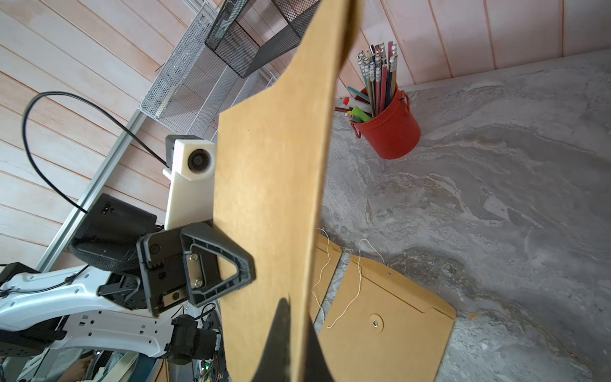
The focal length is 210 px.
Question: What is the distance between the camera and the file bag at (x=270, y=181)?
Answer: 10.6 cm.

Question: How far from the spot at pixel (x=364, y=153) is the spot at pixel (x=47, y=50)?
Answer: 83.0 cm.

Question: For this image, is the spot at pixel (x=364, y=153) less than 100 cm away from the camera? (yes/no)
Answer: Yes.

